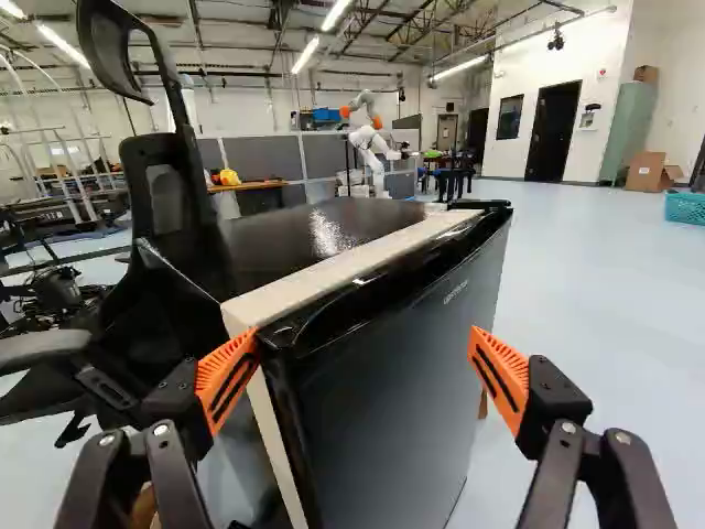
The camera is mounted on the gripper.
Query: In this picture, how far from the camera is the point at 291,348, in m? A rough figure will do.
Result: 0.16 metres
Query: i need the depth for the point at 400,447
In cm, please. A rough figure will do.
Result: 31 centimetres
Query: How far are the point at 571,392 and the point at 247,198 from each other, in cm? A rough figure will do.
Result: 329 centimetres
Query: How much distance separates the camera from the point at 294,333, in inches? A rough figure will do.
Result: 6 inches
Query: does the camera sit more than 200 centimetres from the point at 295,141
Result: yes
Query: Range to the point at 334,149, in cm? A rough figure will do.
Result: 328 centimetres
